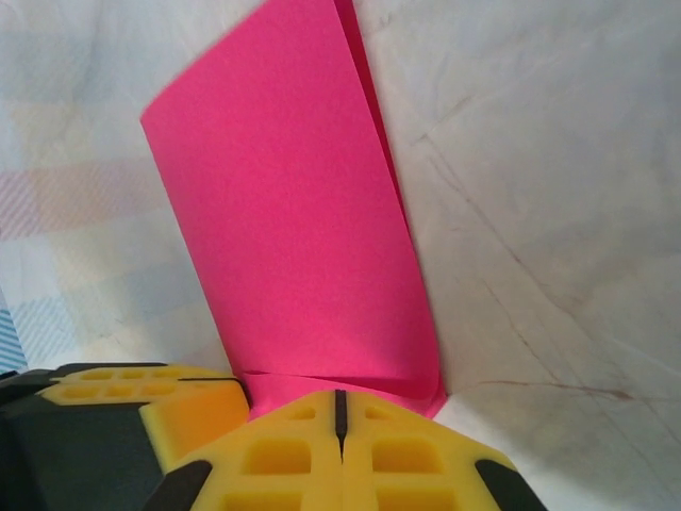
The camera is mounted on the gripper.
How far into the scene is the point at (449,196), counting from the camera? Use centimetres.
~8.3 cm

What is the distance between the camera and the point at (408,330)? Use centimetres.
~9.8 cm

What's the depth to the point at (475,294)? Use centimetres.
~8.5 cm

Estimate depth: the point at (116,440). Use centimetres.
~12.2 cm

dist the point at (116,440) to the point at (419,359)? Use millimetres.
~93 mm

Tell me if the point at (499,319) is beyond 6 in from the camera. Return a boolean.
false

